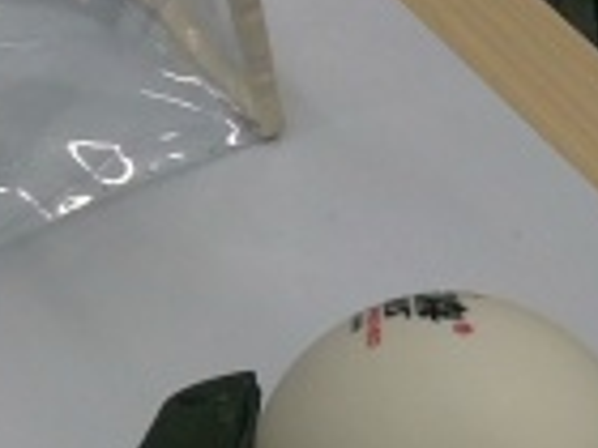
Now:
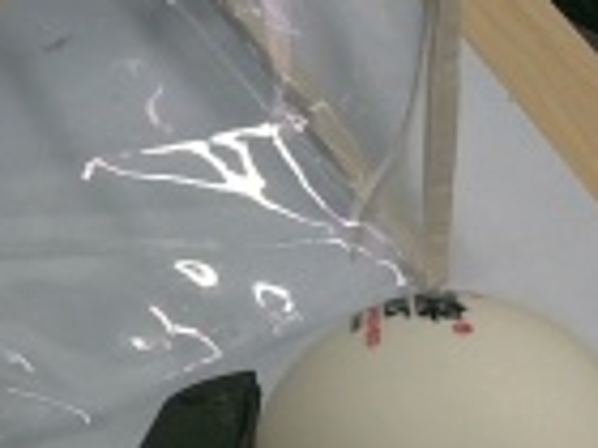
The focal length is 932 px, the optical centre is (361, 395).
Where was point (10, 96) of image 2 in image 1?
out of view
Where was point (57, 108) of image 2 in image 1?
out of view
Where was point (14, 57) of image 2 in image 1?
out of view
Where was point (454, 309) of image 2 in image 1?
on the gripper
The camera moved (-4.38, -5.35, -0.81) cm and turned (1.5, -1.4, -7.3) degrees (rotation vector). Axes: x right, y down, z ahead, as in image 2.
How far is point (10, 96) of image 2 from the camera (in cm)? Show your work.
Match in image 1: out of view, so can't triangulate
Estimated depth ≈ 36.6 cm
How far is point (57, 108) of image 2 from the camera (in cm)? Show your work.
Match in image 1: out of view, so can't triangulate
Estimated depth ≈ 36.9 cm
